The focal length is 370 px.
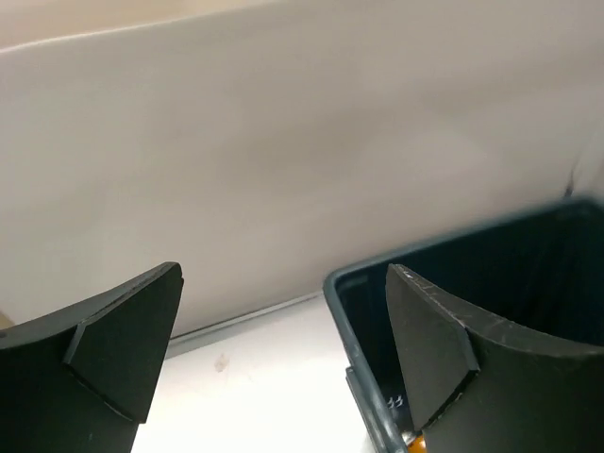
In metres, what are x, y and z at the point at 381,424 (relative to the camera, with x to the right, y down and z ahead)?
(0.061, 0.137, 0.259)

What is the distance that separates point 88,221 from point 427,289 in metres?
0.580

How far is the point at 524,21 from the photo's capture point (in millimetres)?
550

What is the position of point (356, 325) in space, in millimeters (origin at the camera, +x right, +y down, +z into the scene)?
(68, 105, 411)

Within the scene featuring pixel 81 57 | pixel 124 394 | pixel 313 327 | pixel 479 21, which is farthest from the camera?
pixel 313 327

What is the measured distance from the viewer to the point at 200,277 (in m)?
0.699

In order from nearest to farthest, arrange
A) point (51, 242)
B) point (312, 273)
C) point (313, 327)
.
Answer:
point (51, 242) < point (313, 327) < point (312, 273)

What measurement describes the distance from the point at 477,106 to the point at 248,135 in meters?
0.393

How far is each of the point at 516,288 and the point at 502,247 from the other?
0.092 m

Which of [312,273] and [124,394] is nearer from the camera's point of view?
[124,394]

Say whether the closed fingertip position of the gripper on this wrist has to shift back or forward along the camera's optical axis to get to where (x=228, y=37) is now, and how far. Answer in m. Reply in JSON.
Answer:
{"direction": "forward", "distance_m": 0.305}

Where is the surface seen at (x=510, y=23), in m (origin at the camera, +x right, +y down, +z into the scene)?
(0.321, -0.308, 0.546)

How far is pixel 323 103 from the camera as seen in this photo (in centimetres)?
54.9

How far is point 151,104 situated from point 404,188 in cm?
45.8

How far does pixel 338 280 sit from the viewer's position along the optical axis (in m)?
0.365

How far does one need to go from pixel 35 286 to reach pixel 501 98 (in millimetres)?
852

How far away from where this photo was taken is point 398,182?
2.254 ft

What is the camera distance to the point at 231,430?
598mm

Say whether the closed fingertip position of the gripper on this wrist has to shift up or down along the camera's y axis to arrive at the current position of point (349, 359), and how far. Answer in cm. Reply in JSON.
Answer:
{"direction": "down", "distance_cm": 9.0}

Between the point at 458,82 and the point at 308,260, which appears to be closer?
the point at 458,82

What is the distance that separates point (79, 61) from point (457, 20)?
501mm

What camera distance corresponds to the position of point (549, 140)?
2.376 ft

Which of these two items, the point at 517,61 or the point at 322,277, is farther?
the point at 322,277

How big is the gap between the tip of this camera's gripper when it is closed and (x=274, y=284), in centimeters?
62.4

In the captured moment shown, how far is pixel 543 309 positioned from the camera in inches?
18.69

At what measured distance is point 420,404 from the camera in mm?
109

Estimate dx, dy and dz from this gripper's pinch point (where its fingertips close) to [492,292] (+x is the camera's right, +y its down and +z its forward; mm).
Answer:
(249, 60, 304)
